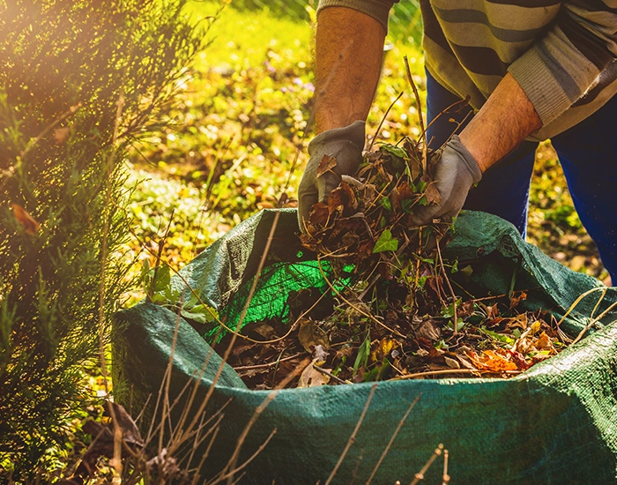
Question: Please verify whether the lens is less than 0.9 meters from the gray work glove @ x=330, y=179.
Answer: no

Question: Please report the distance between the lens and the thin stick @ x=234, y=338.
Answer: 1.00 meters

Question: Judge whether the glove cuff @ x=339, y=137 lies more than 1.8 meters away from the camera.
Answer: no

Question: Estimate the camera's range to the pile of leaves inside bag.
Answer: 1.38 meters

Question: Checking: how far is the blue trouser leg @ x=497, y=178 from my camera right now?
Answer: 1.60 meters

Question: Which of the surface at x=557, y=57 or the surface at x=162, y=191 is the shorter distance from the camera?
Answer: the surface at x=557, y=57

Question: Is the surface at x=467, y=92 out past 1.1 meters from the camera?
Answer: yes

